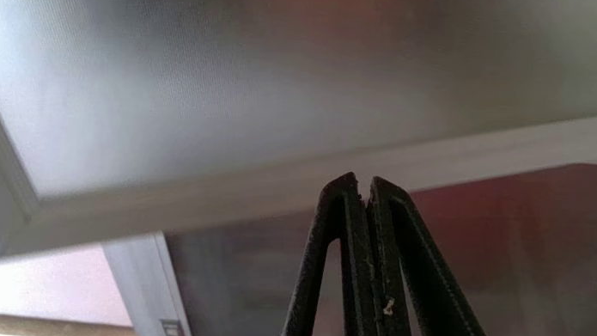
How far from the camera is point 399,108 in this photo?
0.38 m

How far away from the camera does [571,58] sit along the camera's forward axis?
0.36 m

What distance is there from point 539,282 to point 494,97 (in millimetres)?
234

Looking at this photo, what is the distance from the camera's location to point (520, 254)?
503 millimetres

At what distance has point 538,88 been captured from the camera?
14.99 inches

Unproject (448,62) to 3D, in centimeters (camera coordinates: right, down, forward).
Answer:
(9.6, -6.7, 35.5)

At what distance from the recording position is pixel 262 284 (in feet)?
1.92

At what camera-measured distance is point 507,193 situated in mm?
455

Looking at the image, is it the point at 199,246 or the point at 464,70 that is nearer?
the point at 464,70

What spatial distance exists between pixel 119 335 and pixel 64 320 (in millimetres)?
118

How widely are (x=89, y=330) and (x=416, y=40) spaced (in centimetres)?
100.1

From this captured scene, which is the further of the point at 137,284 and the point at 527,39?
the point at 137,284

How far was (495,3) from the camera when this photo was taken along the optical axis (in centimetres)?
33.7

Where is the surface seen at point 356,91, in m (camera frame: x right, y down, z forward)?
(0.037, -0.049, 0.359)

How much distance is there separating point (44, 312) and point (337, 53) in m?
1.00

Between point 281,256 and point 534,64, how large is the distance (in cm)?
29.7

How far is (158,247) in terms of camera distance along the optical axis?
565 millimetres

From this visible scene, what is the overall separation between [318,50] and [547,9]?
14.6cm

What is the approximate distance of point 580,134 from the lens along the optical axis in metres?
0.40

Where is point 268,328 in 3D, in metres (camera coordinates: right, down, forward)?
(-0.035, 0.189, 0.644)
